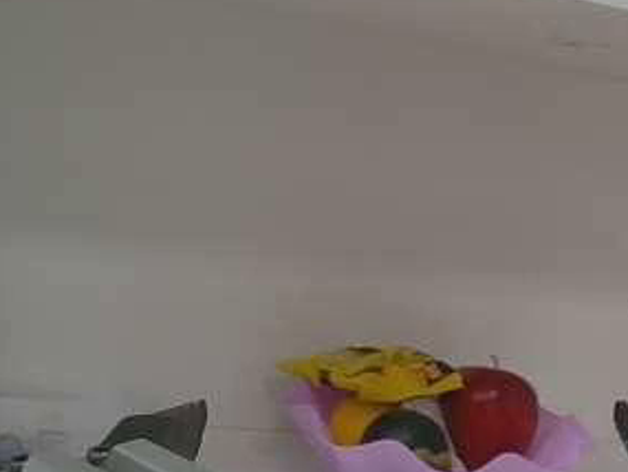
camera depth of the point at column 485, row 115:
0.705 meters
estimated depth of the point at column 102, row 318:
0.652 meters
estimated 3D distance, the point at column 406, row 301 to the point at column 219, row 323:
0.154 meters
